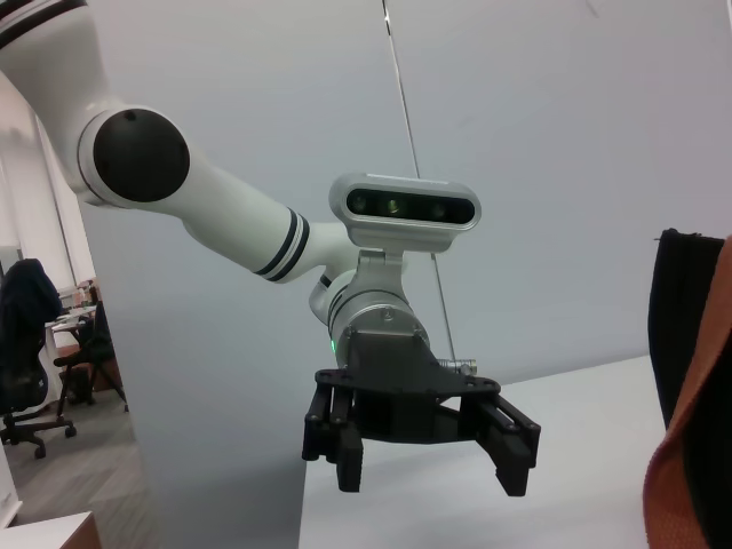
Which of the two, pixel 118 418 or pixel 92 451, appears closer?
pixel 92 451

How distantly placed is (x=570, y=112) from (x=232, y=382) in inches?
20.78

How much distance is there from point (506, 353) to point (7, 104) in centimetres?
422.1

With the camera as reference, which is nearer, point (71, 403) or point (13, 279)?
point (13, 279)

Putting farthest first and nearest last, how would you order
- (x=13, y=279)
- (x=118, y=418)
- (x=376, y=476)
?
(x=118, y=418) > (x=13, y=279) > (x=376, y=476)

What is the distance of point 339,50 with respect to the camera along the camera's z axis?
826 millimetres

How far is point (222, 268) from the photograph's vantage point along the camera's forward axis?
2.761ft

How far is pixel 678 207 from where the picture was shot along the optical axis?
869 mm

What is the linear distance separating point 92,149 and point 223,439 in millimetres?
502

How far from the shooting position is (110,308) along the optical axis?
2.757ft

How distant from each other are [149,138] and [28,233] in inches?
166.70

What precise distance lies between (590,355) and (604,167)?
0.235 m

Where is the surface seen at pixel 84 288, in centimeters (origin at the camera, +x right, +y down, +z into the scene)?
(-187.1, 8.2, 451.0)

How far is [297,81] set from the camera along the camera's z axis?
0.827 m

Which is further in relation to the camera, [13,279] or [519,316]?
[13,279]

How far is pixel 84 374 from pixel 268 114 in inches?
139.54

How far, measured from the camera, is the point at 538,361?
87.3cm

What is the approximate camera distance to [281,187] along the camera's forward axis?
32.92 inches

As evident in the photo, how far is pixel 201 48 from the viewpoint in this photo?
32.21 inches

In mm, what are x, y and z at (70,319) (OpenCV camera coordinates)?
(-1665, 239, 3835)

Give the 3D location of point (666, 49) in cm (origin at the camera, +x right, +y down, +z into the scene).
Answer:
(35.4, -27.4, 84.6)

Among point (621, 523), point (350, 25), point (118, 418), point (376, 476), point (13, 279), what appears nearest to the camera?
point (621, 523)

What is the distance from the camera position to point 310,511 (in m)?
0.597
